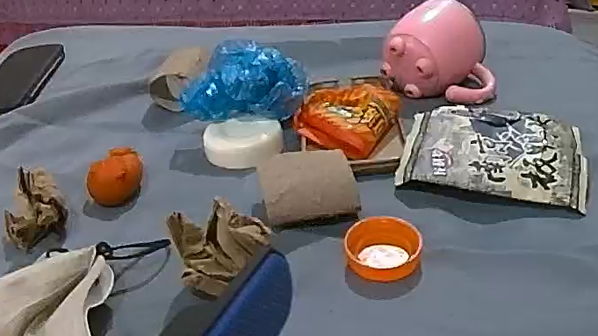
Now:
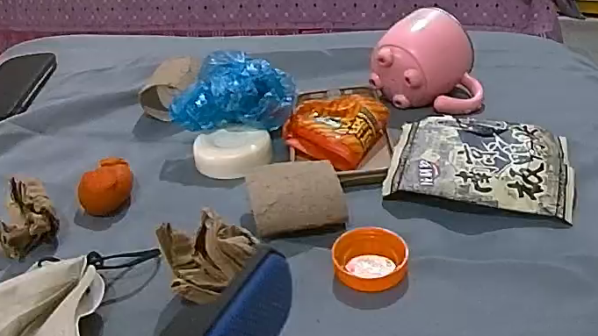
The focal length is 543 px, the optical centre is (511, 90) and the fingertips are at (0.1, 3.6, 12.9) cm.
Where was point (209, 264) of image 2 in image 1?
[220, 254]
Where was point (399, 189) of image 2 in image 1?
[411, 179]
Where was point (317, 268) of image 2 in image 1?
[329, 258]
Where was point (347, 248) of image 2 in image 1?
[359, 238]
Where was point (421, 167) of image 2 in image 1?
[433, 156]
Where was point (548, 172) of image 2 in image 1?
[562, 162]
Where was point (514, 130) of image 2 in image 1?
[526, 120]
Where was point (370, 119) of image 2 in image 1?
[382, 109]
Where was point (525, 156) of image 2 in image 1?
[538, 146]
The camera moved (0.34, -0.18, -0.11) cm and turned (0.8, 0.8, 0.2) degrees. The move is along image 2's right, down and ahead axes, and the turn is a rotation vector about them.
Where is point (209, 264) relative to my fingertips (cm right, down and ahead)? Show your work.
Match in image 1: (220, 254)
Lens distortion: too large to triangulate
Estimated depth ≈ 21.6 cm
Right of the camera ≈ -14.1 cm
Down from the camera ≈ 8.2 cm
Offset = (right, down, depth) - fingertips = (-14.1, 8.2, 21.6) - (0.1, 3.6, 12.9) = (-14.2, 4.6, 8.7) cm
If I closed now, would that point be between the fingertips? no
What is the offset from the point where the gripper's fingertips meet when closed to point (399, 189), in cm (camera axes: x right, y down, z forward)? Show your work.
Match in image 1: (411, 179)
Lens distortion: small
Corrected for the turn = (411, 179) rotated by (-0.8, -0.8, -0.2) degrees = (403, 187)
Parallax in x = 403 - 399 = 4 px, too small to triangulate
Estimated depth ≈ 31.8 cm
Right of the camera ≈ -6.7 cm
Down from the camera ≈ 6.0 cm
Offset = (right, down, depth) - fingertips = (-6.7, 6.0, 31.8) - (0.1, 3.6, 12.9) = (-6.8, 2.4, 18.9) cm
If I closed now, would that point be between the fingertips? no
